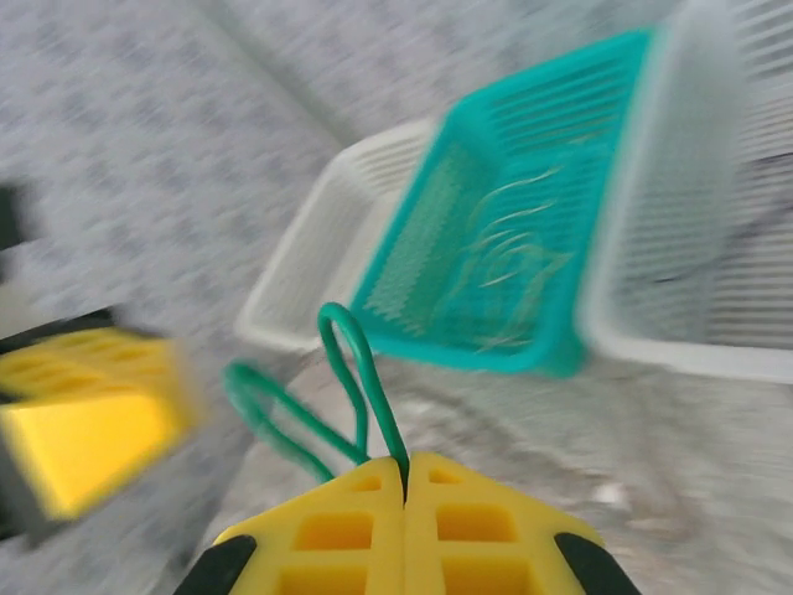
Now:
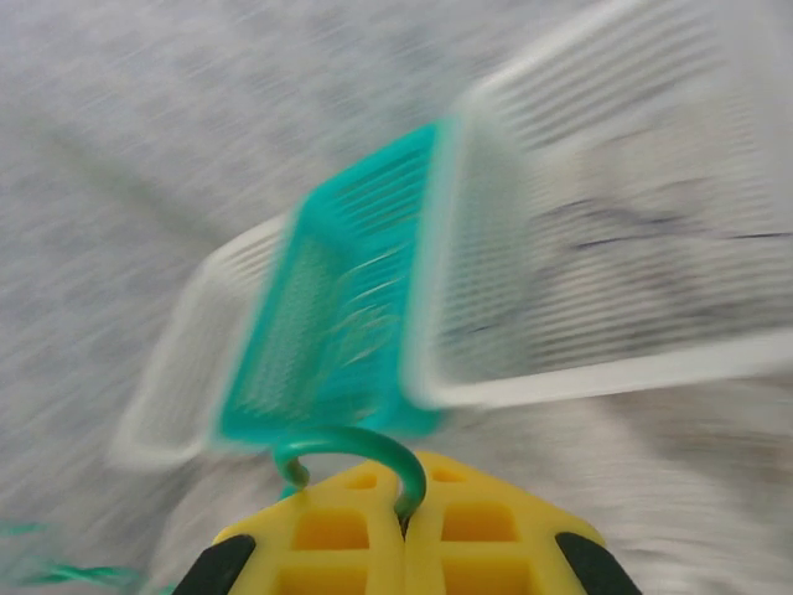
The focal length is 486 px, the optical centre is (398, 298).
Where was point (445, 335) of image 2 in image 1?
[625, 280]
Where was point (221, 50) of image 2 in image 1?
out of view
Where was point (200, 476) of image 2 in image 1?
[307, 366]
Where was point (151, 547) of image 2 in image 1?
[256, 418]
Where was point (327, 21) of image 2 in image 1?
out of view
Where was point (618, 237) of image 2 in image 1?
out of view
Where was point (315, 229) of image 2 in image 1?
[462, 139]
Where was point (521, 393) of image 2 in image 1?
[735, 365]
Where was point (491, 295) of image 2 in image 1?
[679, 244]
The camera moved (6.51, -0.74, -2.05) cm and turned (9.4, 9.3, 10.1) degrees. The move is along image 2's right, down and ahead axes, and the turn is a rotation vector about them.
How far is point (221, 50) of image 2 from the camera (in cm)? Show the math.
Same point in image 1: out of view, so can't triangulate
Estimated depth ≈ 54.8 cm
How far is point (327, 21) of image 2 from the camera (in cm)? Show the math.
Same point in image 1: out of view, so can't triangulate
Estimated depth ≈ 49.4 cm
